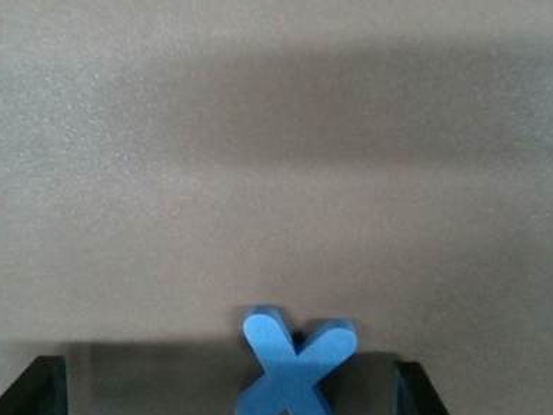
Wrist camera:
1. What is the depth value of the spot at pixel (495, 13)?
13.5 centimeters
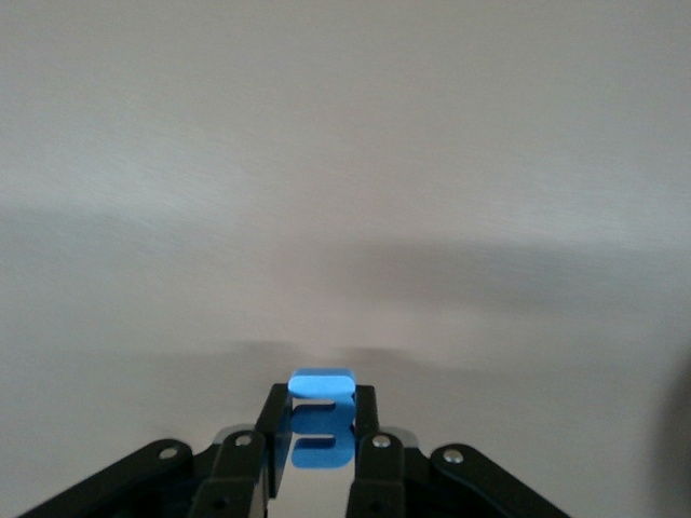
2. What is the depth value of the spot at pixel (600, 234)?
20.4 centimeters
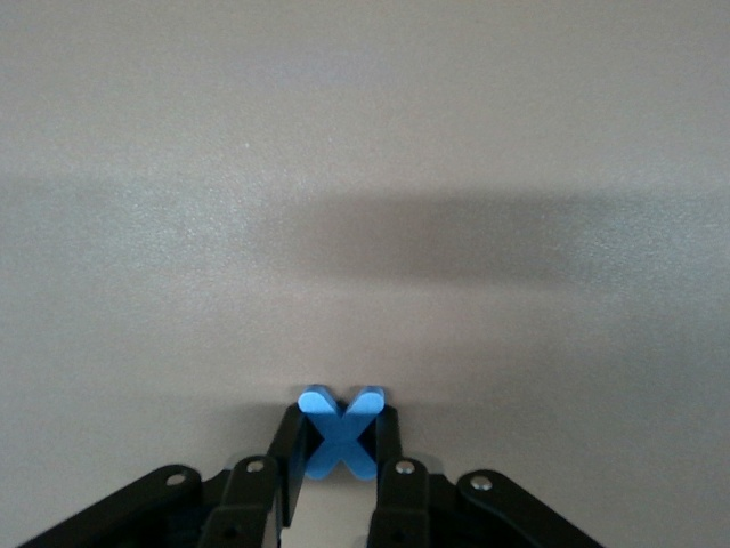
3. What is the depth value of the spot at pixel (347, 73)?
14.5 centimeters
